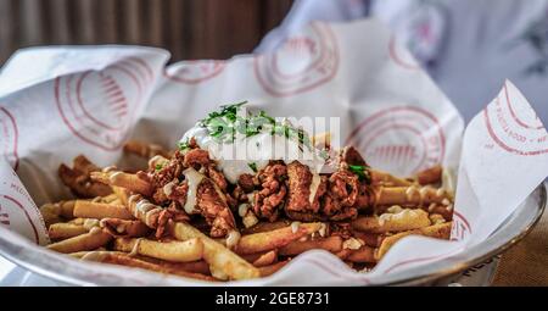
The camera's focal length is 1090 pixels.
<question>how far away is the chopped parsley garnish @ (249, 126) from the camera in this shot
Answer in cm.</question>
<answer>56.9 cm</answer>
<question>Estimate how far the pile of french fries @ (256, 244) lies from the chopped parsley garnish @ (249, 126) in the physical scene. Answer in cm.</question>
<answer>6.8 cm</answer>
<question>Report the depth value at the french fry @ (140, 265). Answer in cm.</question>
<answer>52.0 cm</answer>
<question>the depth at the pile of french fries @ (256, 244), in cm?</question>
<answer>53.6 cm</answer>
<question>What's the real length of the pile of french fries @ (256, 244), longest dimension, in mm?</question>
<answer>204 mm</answer>
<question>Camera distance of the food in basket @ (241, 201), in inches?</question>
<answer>22.0 in</answer>
